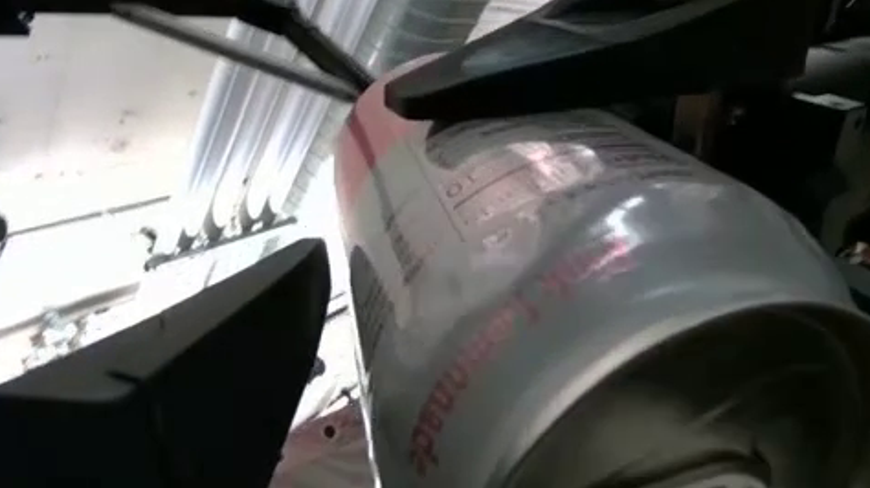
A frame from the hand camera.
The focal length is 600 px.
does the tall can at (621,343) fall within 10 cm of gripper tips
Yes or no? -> yes
